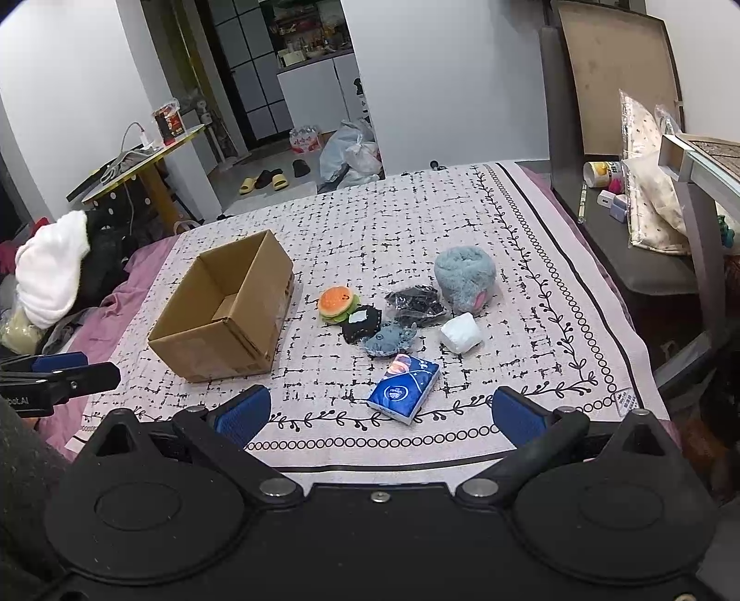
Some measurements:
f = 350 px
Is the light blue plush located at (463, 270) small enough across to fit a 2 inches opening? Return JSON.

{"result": false}

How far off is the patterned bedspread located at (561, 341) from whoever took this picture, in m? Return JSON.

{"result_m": 0.350}

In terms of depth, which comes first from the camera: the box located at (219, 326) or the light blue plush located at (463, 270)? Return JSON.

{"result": "box"}

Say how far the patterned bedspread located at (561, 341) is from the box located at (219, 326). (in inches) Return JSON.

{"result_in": 14.8}

